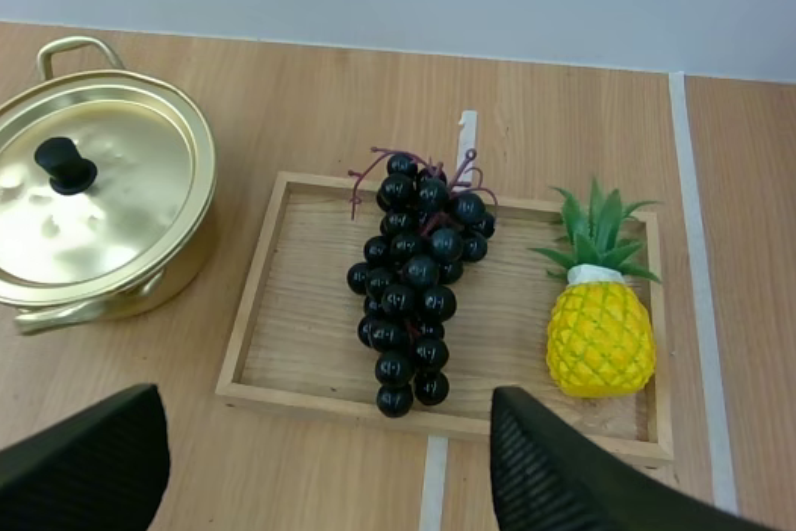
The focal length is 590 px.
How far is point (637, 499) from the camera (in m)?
0.070
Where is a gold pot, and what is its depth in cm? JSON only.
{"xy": [73, 201], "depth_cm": 34.3}
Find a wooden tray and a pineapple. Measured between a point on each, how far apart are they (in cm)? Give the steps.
Wooden tray: pixel (297, 362), depth ≈ 36.5 cm
Pineapple: pixel (600, 354), depth ≈ 30.6 cm
Offset across the image ≈ 16.8 cm
Depth offset = 36.5 - 30.6 = 5.9 cm
Straight-line distance = √(offset across the image² + depth offset²) = √(16.8² + 5.9²) = 17.8 cm
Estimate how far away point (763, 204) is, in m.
0.416
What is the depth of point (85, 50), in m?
0.507
